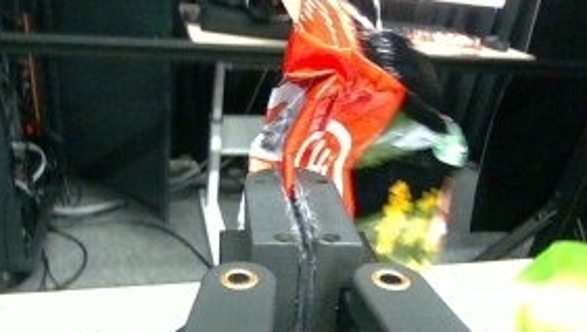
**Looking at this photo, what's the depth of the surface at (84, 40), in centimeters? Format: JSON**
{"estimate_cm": 89.8}

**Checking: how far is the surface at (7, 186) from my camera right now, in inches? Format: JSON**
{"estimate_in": 43.5}

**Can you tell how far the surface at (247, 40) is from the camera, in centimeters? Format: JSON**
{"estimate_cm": 111.1}

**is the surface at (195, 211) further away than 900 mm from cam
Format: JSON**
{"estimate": true}

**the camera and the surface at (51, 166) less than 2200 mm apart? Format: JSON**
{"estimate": true}

